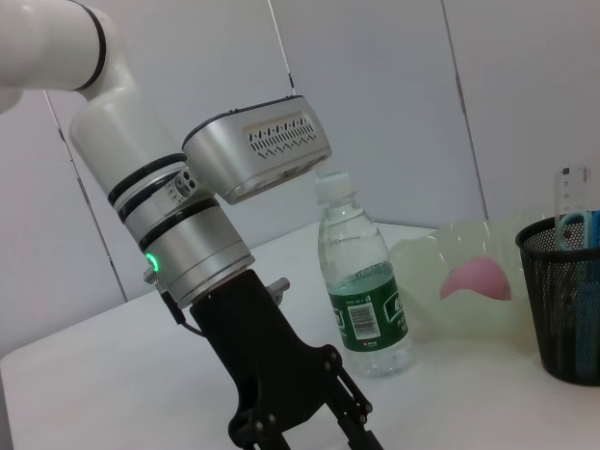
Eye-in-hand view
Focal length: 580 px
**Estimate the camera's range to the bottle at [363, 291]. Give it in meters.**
Looks like 0.477 meters.

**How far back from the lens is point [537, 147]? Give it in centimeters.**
Its depth is about 66.1 centimeters.

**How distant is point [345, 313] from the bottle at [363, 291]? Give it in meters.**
That's roughly 0.027 meters.

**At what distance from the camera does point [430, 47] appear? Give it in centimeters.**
It's 75.1 centimeters away.

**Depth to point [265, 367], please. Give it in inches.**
Its depth is about 13.2 inches.

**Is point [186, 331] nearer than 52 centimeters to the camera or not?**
nope

